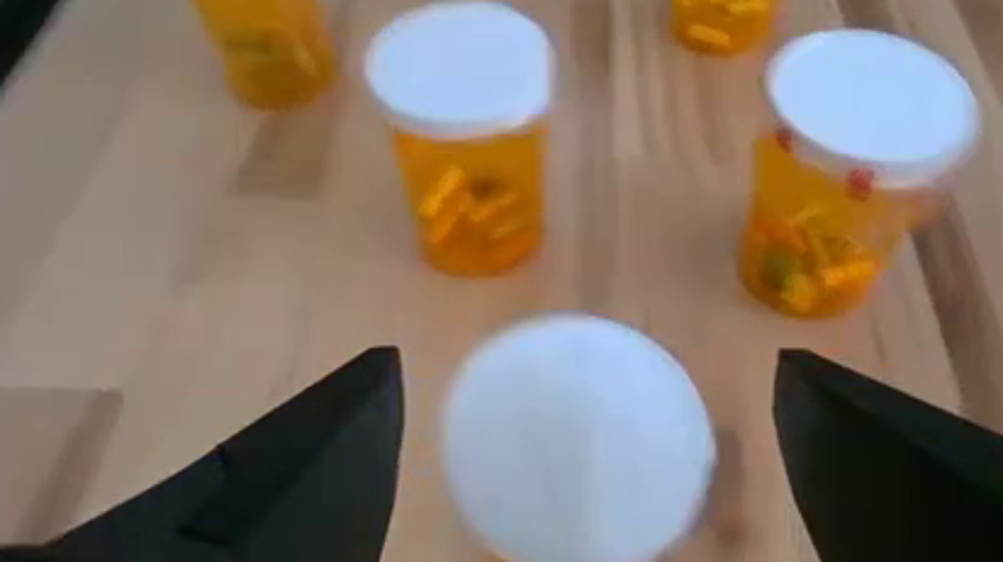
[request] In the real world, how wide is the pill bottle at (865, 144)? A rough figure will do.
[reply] The pill bottle at (865, 144): about 4 centimetres.
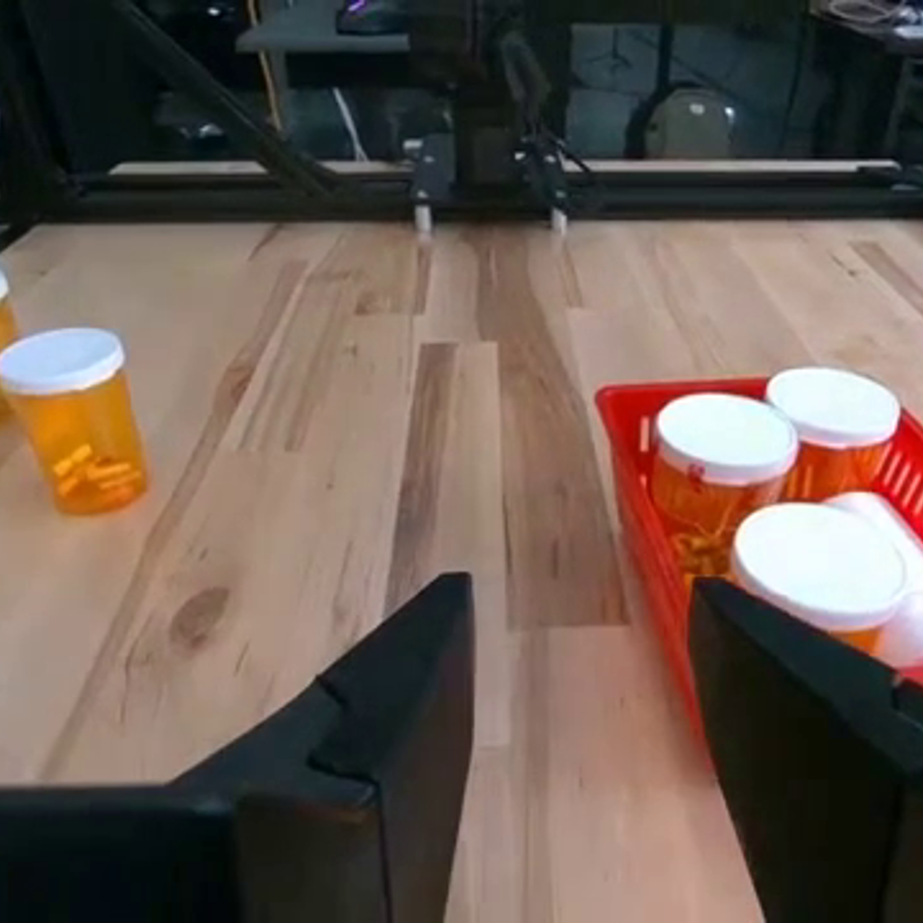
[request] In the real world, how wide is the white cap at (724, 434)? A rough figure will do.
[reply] The white cap at (724, 434): about 4 centimetres.
